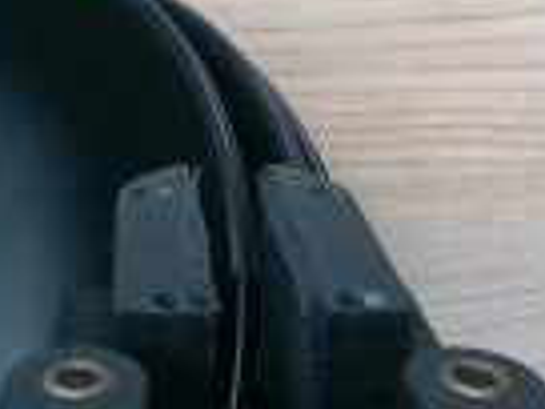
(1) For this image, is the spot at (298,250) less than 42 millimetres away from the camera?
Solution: No.
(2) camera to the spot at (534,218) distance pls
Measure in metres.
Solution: ~0.158 metres.
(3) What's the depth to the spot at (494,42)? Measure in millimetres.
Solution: ~183 millimetres.
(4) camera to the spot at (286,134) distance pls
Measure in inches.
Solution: ~5.4 inches.
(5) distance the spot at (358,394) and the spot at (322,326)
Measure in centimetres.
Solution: ~0.7 centimetres.
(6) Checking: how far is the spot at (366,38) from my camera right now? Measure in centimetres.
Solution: ~19.5 centimetres.
